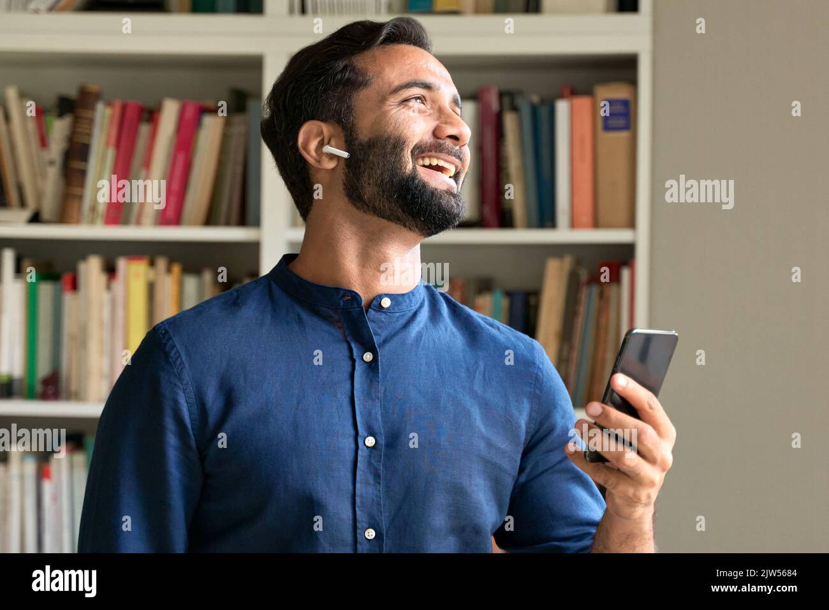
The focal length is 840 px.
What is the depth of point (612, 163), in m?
1.98
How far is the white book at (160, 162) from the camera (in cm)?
201.8
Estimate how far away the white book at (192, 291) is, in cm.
204.9
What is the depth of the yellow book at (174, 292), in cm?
203.5
